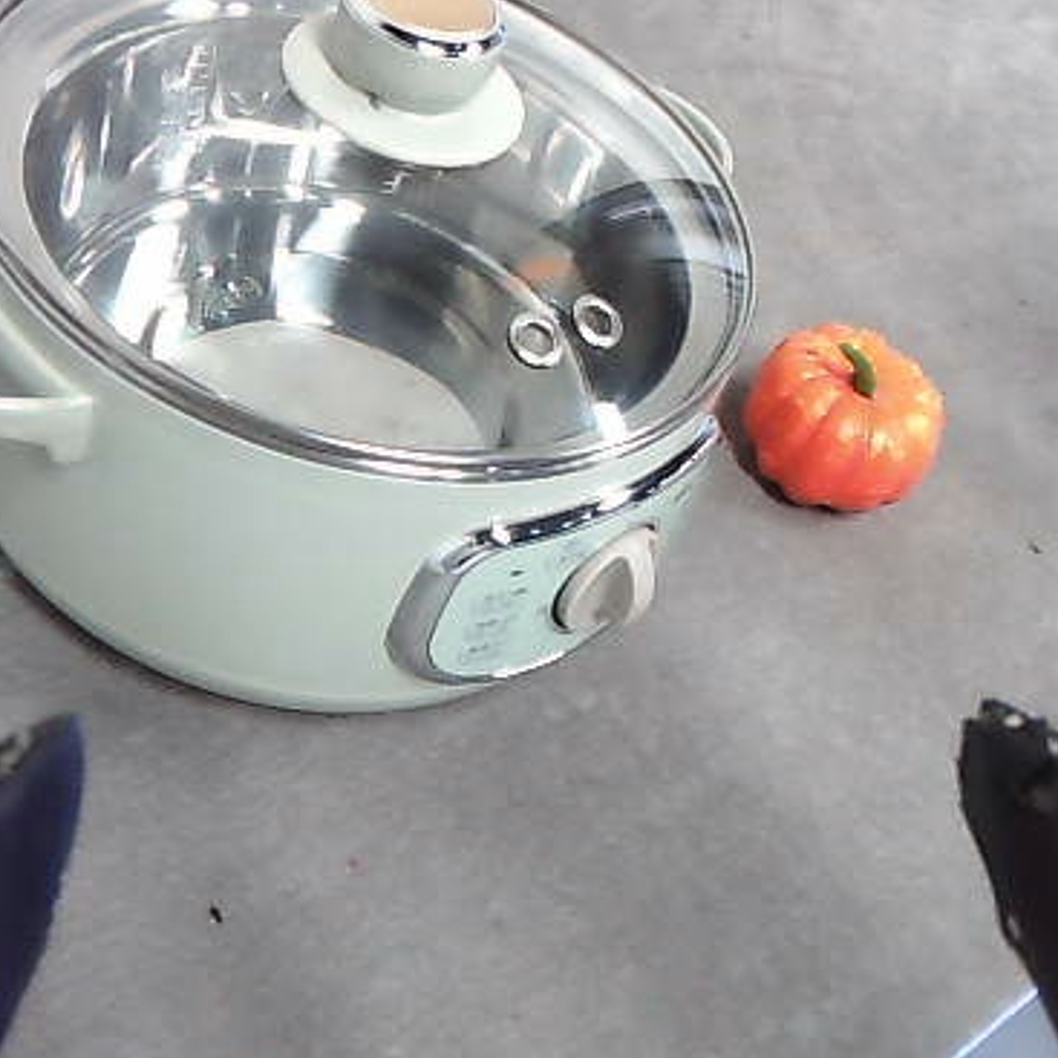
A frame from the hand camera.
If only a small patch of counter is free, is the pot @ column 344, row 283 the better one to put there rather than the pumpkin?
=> no
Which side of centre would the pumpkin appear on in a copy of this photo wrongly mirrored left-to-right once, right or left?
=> left
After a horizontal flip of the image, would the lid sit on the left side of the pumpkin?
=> no
